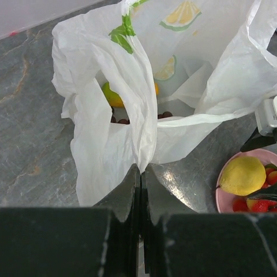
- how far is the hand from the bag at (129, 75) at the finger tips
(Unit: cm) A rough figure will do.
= 6
